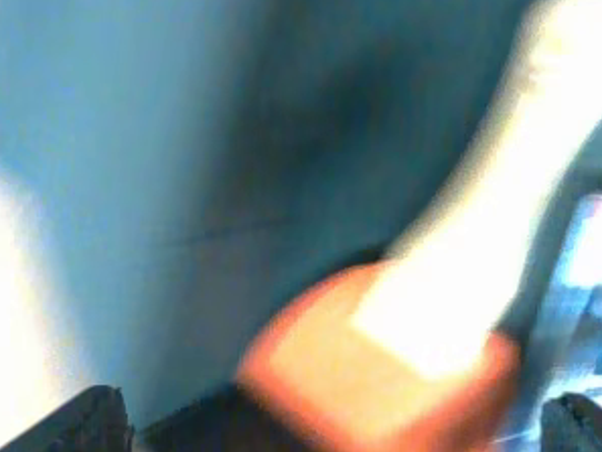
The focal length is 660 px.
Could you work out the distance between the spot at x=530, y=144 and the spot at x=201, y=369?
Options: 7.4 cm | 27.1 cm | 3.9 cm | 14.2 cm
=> 14.2 cm
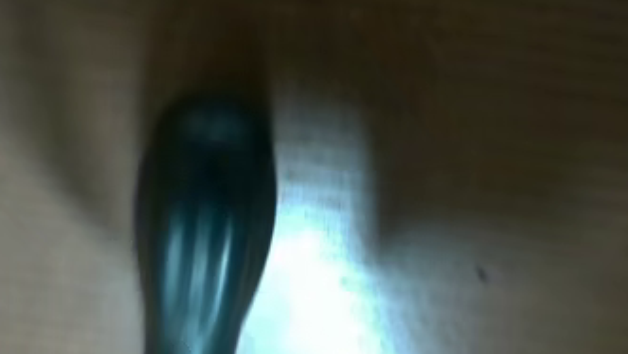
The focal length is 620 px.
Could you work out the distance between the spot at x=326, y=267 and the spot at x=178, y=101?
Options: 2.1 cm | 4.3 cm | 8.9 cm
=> 4.3 cm
